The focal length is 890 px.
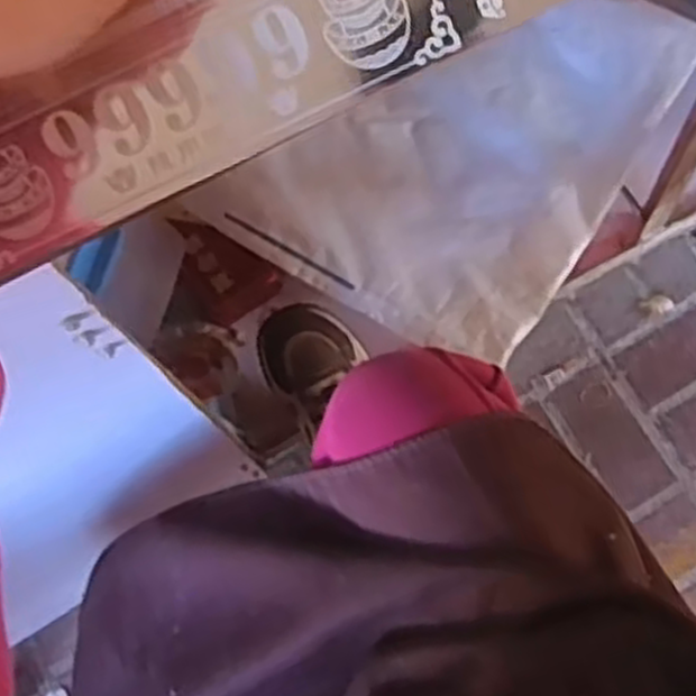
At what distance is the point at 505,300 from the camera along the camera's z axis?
82.6 centimetres

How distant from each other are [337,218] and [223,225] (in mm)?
107

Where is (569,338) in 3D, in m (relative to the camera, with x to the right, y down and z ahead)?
(0.285, -0.012, 1.118)

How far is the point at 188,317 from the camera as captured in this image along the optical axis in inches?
39.46

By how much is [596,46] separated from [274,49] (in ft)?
2.339

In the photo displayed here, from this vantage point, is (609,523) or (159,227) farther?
(159,227)

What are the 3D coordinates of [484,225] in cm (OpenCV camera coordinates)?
(13.5, -12.1, 86.6)

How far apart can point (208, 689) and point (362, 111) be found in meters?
0.585

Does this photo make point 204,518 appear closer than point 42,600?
Yes

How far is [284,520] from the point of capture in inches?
21.83

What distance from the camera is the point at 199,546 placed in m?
0.584

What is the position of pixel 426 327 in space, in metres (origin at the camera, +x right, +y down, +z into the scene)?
(0.072, -0.019, 0.813)

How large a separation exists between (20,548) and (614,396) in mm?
726

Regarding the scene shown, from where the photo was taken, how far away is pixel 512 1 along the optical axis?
249mm

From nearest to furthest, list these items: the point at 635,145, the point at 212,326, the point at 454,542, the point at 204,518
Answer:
the point at 454,542 < the point at 204,518 < the point at 635,145 < the point at 212,326

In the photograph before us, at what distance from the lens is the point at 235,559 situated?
1.828ft

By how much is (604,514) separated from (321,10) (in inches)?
15.15

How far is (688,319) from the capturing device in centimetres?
112.1

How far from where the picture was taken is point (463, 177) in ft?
2.907

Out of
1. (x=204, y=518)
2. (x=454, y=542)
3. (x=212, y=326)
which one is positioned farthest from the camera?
(x=212, y=326)

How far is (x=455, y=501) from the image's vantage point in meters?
0.501

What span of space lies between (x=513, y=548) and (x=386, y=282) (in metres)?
0.380

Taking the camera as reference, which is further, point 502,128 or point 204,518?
point 502,128
